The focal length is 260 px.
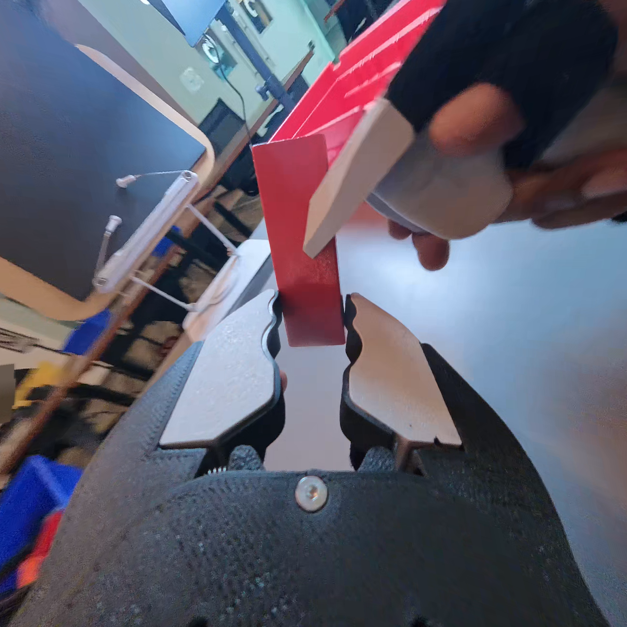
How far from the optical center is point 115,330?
4.341 ft

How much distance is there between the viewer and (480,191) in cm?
8.9

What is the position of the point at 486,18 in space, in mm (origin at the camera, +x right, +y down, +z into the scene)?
(41, -70, 62)

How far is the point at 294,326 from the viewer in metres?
0.135

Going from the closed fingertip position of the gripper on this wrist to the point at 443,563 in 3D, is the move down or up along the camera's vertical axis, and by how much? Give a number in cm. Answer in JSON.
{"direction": "down", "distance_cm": 4.9}

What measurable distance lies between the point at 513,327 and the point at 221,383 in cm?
16.5

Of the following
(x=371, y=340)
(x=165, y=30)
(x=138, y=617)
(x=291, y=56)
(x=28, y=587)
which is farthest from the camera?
(x=291, y=56)

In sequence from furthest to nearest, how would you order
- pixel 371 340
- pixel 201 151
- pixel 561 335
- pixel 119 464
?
1. pixel 201 151
2. pixel 561 335
3. pixel 371 340
4. pixel 119 464

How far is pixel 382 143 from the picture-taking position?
79mm

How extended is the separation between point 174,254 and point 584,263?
62.71 inches

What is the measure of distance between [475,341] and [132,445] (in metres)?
0.178

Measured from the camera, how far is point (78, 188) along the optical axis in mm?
357

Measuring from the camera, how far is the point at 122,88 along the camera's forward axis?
1.225 feet

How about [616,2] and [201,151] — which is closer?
[616,2]

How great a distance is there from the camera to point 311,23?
470.6 cm

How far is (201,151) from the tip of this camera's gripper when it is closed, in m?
0.388

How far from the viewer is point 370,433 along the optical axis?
6.8cm

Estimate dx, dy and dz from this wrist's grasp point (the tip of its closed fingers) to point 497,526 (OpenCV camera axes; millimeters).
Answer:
(33, 47, -98)

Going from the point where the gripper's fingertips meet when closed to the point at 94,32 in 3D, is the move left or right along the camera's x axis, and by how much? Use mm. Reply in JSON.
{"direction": "left", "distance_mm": 2788}

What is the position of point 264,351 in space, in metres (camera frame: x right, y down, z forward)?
(-0.017, 0.013, 0.089)

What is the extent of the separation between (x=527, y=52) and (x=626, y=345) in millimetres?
135

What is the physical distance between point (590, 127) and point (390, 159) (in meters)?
0.067

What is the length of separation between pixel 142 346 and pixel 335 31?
21.159 ft

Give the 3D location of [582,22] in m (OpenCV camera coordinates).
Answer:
(0.059, -0.064, 0.058)

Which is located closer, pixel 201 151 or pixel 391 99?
pixel 391 99

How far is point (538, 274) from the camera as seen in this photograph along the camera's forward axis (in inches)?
6.36

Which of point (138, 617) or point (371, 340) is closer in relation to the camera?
point (138, 617)
